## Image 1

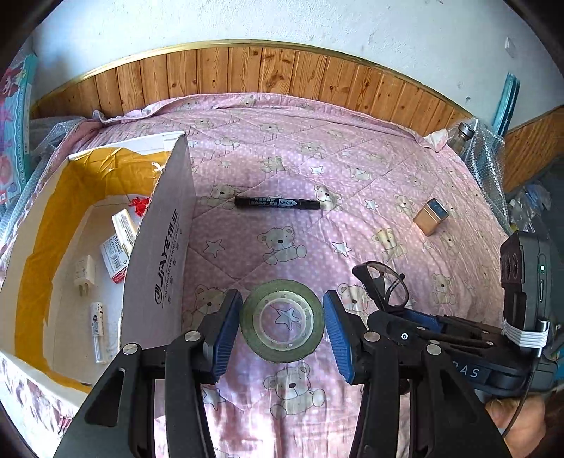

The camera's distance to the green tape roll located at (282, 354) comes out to 4.0 inches.
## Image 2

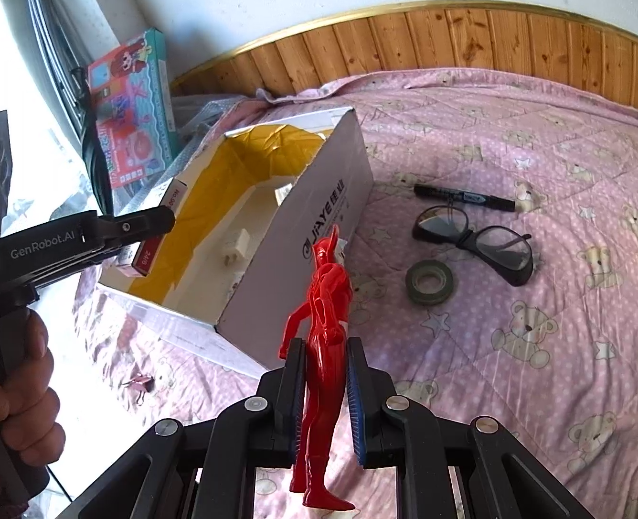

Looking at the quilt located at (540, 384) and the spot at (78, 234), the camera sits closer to the spot at (78, 234).
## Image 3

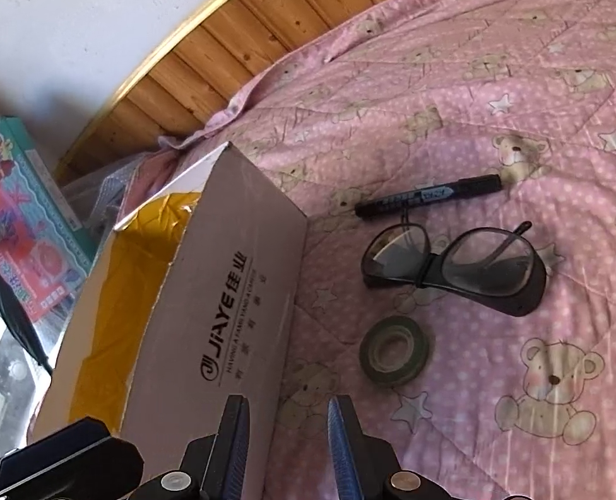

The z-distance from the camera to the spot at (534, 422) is 6.6 inches.
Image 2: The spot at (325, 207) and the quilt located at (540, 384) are 10.0 inches apart.
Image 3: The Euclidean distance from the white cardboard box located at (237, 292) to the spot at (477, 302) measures 6.7 inches.
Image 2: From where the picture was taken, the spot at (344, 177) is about 12.2 inches away.
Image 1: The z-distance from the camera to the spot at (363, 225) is 13.0 inches.
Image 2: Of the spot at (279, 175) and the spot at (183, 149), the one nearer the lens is the spot at (279, 175).
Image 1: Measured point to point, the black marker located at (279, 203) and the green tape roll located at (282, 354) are 10.0 inches apart.
